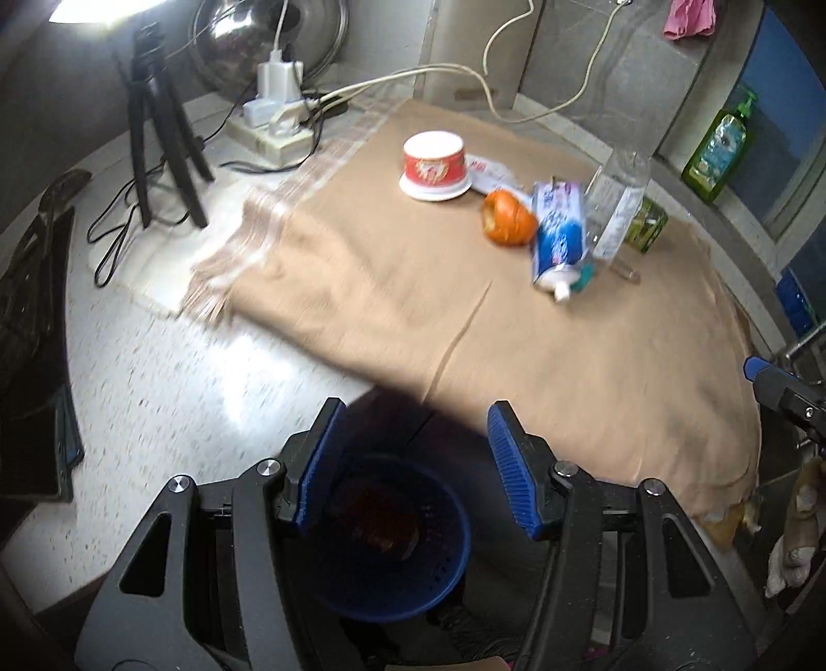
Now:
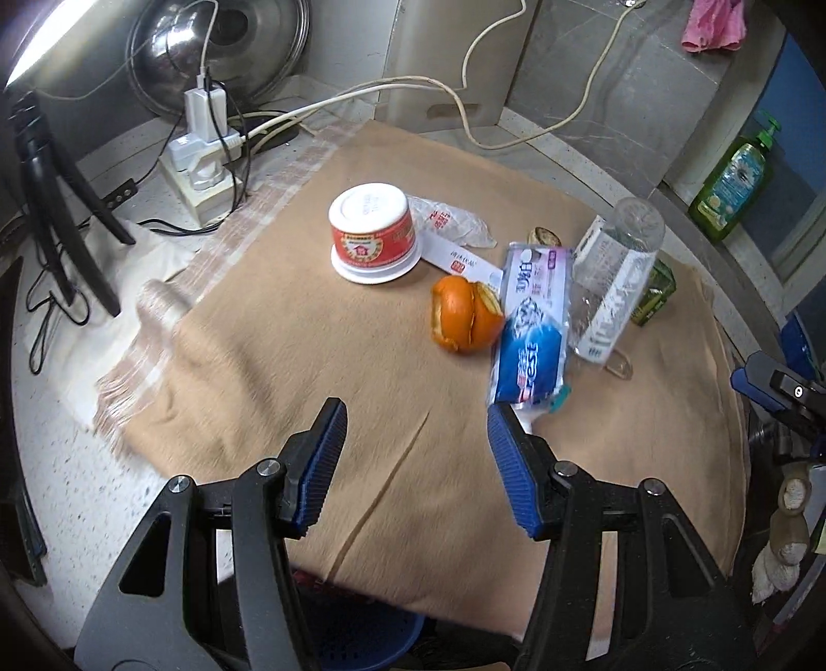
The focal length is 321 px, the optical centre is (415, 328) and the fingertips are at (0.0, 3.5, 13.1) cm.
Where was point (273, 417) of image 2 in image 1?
[375, 274]
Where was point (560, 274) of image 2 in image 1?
[575, 195]
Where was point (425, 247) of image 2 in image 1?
[473, 179]
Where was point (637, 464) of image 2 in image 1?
[654, 344]
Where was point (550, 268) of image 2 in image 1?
[567, 193]
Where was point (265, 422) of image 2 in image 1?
[368, 276]
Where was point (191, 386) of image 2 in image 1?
[298, 256]
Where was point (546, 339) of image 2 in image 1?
[571, 231]
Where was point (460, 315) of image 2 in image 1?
[508, 214]
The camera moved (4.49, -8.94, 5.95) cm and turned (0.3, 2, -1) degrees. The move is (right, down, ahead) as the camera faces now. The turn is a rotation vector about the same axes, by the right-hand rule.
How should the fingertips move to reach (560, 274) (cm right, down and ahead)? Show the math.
Same point in image 1: (575, 195)
Lens distortion: too large to triangulate
Depth by eye: about 21.6 cm
Right of the camera: about 10.7 cm
Down from the camera: about -4.0 cm
Offset = (right, down, depth) - fingertips = (10.7, -4.0, 21.6) - (0.0, 3.5, 13.1) = (10.7, -7.5, 8.5) cm
Would the fingertips close on that exact spot? no
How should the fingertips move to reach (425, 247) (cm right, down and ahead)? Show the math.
Same point in image 1: (473, 179)
Lens distortion: too large to triangulate
Depth by eye: about 25.3 cm
Right of the camera: about 0.8 cm
Down from the camera: about -6.6 cm
Offset = (right, down, depth) - fingertips = (0.8, -6.6, 25.3) - (0.0, 3.5, 13.1) = (0.8, -10.1, 12.2) cm
Would the fingertips close on that exact spot? no
